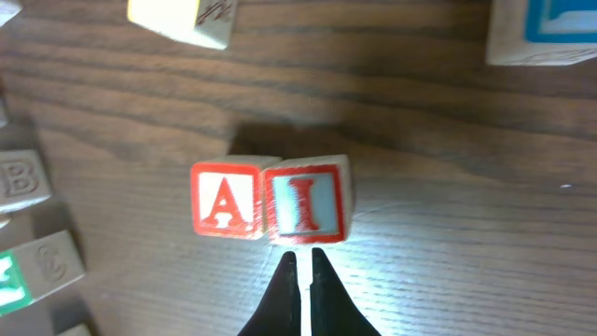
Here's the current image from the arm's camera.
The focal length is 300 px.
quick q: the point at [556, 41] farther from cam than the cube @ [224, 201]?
No
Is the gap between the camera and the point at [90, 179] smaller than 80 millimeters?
No
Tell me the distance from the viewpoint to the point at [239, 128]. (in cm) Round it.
The point at [239, 128] sits about 15 centimeters away.
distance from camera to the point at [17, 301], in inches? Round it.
Looks like 6 inches.
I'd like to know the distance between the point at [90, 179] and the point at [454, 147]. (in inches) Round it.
Approximately 7 inches.
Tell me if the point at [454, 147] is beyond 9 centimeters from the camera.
Yes
